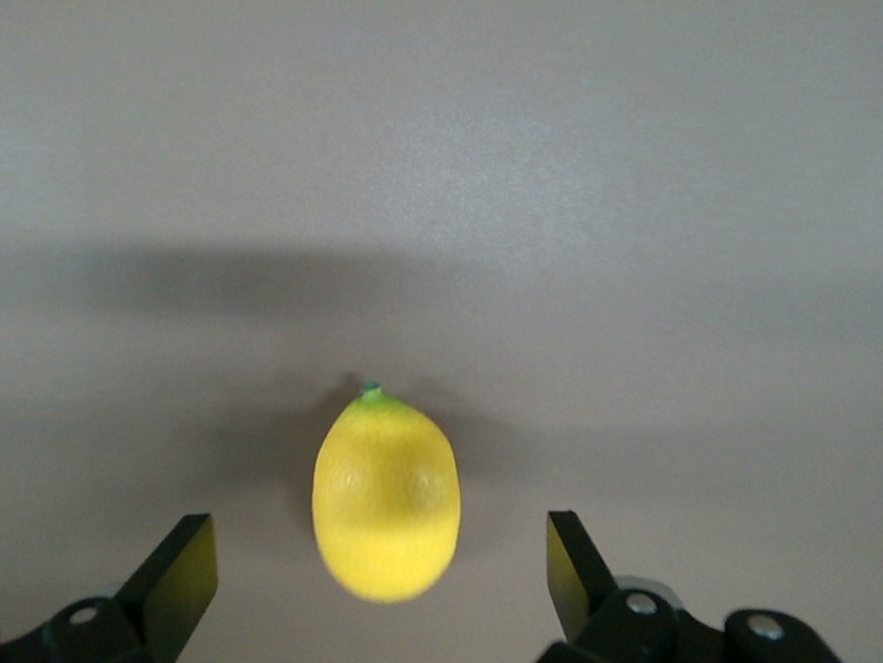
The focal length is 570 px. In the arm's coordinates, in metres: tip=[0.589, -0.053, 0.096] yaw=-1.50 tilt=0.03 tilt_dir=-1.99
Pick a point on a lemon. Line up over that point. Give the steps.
Lemon: at (387, 495)
Where the gripper would land: (385, 464)
Gap right in the picture ≈ 0.000 m
Gap up in the picture ≈ -0.010 m
Picture right, in the arm's axes = (cos(yaw), sin(yaw)) = (cos(-1.50), sin(-1.50)) = (0.071, -0.997)
Picture up, in the arm's axes = (-sin(yaw), cos(yaw)) = (0.997, 0.071)
Move = gap right · picture right + gap up · picture up = 0.000 · (0.071, -0.997) + (-0.010) · (0.997, 0.071) = (-0.010, -0.001) m
New position = tip + move = (0.589, -0.053) + (-0.010, -0.001) = (0.579, -0.054) m
Length of the move = √((-0.010)² + (-0.001)²) = 0.010 m
Already lined up (within 0.02 m)? 0.010 < 0.02, so yes
